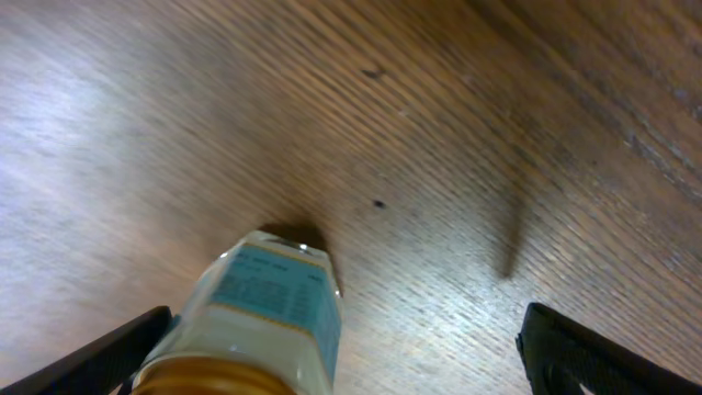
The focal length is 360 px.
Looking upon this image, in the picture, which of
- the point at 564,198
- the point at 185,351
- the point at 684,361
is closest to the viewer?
the point at 185,351

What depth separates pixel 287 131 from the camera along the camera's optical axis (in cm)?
8.8

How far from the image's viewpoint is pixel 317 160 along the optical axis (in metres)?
0.091

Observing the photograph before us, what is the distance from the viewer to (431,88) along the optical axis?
0.080m

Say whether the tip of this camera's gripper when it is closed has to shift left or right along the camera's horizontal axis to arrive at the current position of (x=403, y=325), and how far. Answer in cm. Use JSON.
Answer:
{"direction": "right", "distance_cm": 1.8}

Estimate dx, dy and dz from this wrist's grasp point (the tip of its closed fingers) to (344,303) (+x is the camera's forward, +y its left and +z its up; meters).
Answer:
(0.019, 0.001, 0.000)

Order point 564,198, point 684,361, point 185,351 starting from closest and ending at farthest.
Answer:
point 185,351, point 564,198, point 684,361

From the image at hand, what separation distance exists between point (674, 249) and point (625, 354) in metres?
0.047

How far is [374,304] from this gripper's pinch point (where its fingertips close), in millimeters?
20

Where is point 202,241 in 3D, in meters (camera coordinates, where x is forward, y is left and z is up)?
(0.108, 0.046, -0.013)

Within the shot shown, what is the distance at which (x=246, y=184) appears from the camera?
0.097 meters

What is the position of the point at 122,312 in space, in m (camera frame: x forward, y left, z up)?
(0.127, 0.083, -0.041)

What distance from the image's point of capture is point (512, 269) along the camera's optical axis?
102 mm

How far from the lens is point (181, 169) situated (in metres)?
0.097

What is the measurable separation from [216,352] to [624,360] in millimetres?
76

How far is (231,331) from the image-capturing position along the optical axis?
74 mm

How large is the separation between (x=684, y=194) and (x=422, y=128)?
0.067 metres

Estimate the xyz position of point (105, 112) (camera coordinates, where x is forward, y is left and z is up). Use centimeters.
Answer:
(9.0, 6.3, 2.2)

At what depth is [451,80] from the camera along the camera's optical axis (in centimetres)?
7.9

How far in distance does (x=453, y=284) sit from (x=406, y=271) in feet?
0.049

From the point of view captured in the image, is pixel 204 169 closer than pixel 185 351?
No

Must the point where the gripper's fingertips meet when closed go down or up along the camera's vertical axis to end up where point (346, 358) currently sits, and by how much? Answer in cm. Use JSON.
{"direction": "down", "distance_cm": 2.3}

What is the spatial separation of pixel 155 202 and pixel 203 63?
1.75 inches

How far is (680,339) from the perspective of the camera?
4.25 inches

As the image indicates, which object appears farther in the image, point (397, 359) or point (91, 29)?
point (397, 359)

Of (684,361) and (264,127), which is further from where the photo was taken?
(684,361)

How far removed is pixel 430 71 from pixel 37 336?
0.174m
